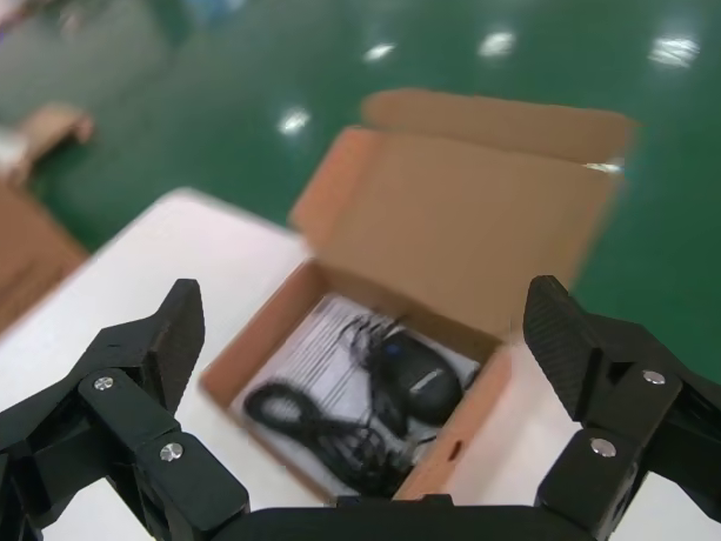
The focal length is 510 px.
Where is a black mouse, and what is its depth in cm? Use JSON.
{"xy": [418, 391], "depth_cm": 42.4}
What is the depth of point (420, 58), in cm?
225.8
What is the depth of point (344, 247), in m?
0.537
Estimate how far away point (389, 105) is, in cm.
58.6
